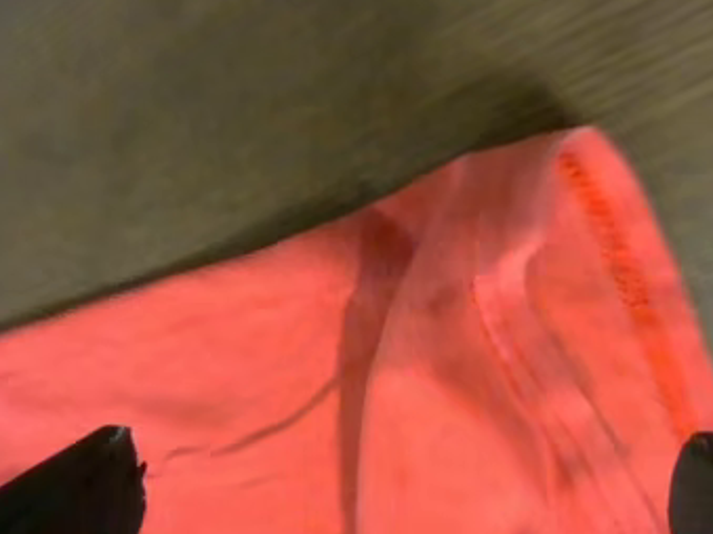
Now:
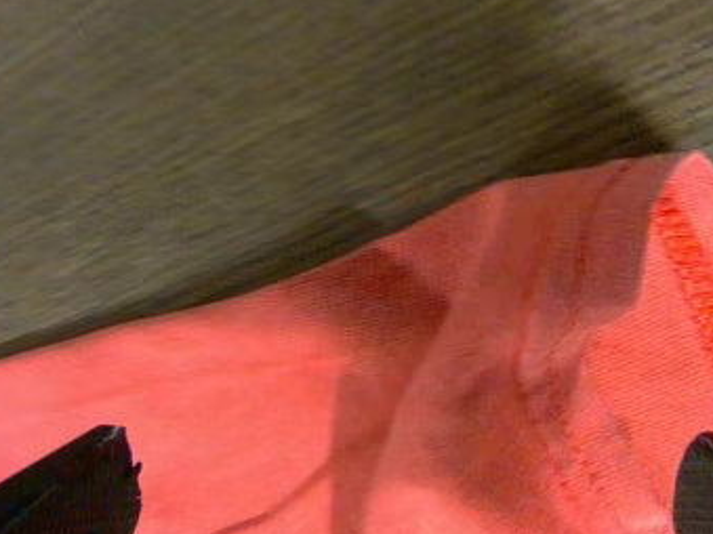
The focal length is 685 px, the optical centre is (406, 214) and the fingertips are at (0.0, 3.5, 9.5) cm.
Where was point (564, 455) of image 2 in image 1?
[509, 355]
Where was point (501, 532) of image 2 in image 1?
[464, 410]
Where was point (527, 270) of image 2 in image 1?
[478, 220]
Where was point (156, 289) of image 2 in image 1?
[206, 245]
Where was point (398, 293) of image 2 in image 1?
[388, 240]
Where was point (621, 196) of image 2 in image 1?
[544, 162]
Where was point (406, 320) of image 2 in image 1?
[394, 260]
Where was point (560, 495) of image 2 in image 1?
[508, 386]
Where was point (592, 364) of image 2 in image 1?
[529, 288]
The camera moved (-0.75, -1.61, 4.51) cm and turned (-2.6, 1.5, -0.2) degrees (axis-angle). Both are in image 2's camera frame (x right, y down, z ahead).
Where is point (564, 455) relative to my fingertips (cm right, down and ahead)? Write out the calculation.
In image 1: (509, 355)
Lens distortion: small
With the camera's turn undone = (509, 355) rotated by (2.6, -1.5, 0.2) degrees = (490, 323)
Shift in y = 323 − 455 = -132 px
Pixels from centre = 323 − 214 = 109 px
Depth = (focal length × move down − pixels from centre × move ahead) ÷ shift = (685 × (-1.61) − 109 × 4.51) ÷ (-132) = (-1102.85 − 491.59) ÷ (-132) = -1594.44 ÷ (-132) = 12.1 cm
Right of the camera = (x − centre x) × depth ÷ focal length = (564 − 406) × 12.1 ÷ 685 = 2.8 cm
Down from the camera = (y − centre y) × depth ÷ focal length = (455 − 214) × 12.1 ÷ 685 = 4.3 cm
Offset = (right, down, depth) − fingertips = (2.8, 4.3, 12.1) − (0.0, 3.5, 9.5) = (2.8, 0.8, 2.6) cm
Between the fingers? no
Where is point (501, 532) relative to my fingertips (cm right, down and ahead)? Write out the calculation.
In image 1: (464, 410)
Lens distortion: small
With the camera's turn undone = (464, 410) rotated by (2.6, -1.5, 0.2) degrees = (445, 377)
Shift in y = 377 − 532 = -155 px
Pixels from centre = 377 − 214 = 163 px
Depth = (focal length × move down − pixels from centre × move ahead) ÷ shift = (685 × (-1.61) − 163 × 4.51) ÷ (-155) = (-1102.85 − 735.13) ÷ (-155) = -1837.98 ÷ (-155) = 11.9 cm
Right of the camera = (x − centre x) × depth ÷ focal length = (501 − 406) × 11.9 ÷ 685 = 1.7 cm
Down from the camera = (y − centre y) × depth ÷ focal length = (532 − 214) × 11.9 ÷ 685 = 5.5 cm
Offset = (right, down, depth) − fingertips = (1.7, 5.5, 11.9) − (0.0, 3.5, 9.5) = (1.7, 2.0, 2.4) cm
Between the fingers? no
